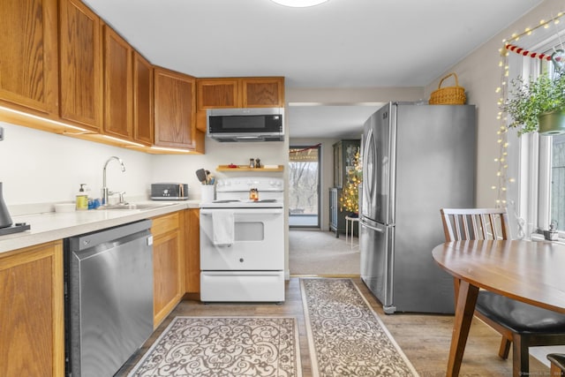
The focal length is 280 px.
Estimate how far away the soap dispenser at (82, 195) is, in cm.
206.6
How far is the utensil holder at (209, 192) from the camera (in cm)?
303.5
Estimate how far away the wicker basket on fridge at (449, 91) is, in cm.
248.0
